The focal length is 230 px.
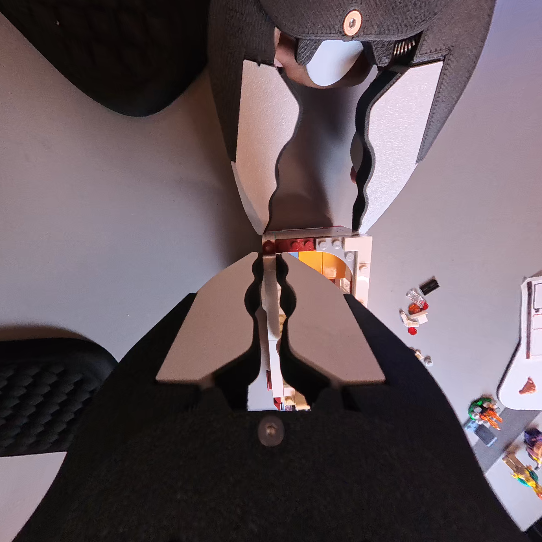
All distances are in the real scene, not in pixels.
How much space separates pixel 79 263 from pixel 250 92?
199 millimetres

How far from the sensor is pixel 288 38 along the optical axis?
102 millimetres

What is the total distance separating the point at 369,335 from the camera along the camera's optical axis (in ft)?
0.252

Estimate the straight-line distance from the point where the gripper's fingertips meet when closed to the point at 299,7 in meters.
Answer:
0.106

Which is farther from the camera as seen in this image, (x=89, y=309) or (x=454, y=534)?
(x=89, y=309)

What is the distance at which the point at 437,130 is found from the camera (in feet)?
0.346

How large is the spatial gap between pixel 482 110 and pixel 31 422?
480mm

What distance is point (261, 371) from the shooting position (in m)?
0.240

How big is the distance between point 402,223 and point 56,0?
0.271m

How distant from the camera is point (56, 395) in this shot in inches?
8.41

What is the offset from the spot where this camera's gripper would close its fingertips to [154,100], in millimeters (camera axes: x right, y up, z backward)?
(-79, 108, -11)

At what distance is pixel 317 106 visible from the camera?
0.553 ft

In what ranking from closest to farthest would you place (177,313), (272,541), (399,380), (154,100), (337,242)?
(272,541)
(399,380)
(177,313)
(337,242)
(154,100)

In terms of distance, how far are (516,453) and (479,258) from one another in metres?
0.292

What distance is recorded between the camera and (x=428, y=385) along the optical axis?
0.062 meters

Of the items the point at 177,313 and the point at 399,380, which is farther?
the point at 177,313

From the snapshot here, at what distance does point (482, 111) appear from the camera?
174 mm

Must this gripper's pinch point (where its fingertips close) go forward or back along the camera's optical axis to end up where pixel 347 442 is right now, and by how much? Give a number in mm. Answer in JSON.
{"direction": "back", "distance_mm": 96}

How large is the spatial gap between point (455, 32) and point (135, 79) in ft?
0.560

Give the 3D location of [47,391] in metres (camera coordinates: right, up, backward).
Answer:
(-0.208, -0.112, -0.212)

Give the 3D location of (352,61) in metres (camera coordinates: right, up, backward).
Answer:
(0.039, 0.100, -0.108)

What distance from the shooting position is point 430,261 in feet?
0.689

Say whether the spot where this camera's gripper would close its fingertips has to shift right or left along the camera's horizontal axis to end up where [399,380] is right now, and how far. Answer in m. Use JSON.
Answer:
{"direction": "right", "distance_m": 0.036}

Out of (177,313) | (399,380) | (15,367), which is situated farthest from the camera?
(15,367)

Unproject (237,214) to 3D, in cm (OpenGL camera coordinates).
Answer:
(-2.8, 4.7, -19.0)

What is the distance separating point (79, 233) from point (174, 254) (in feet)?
0.253

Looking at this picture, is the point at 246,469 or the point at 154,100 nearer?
the point at 246,469
